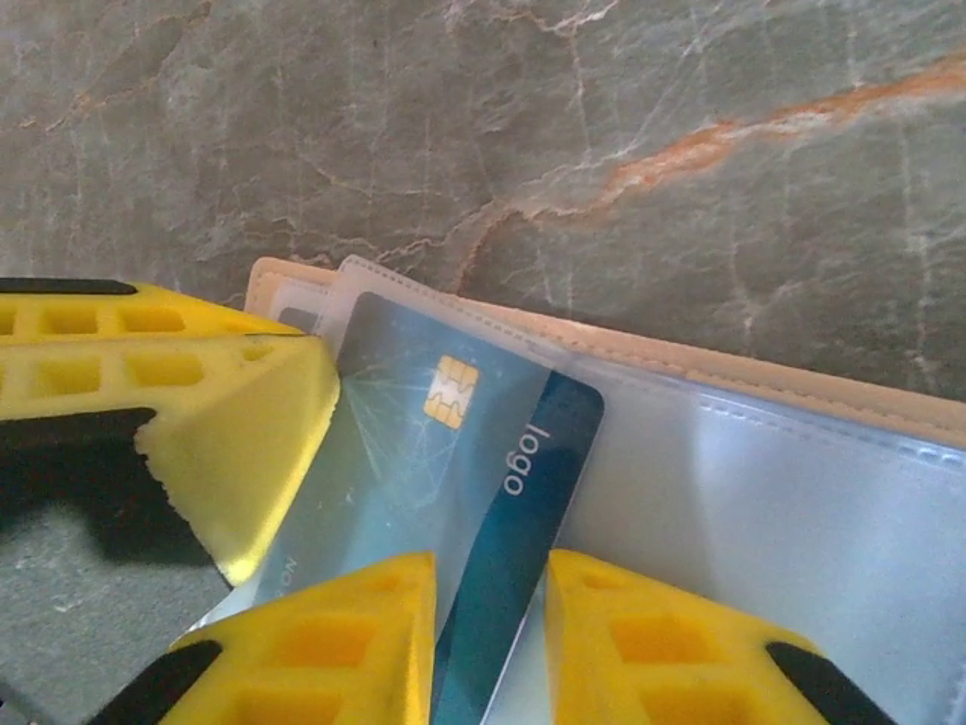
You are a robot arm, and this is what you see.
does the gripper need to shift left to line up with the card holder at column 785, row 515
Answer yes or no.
no

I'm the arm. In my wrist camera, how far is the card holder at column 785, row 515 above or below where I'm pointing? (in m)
0.021 up

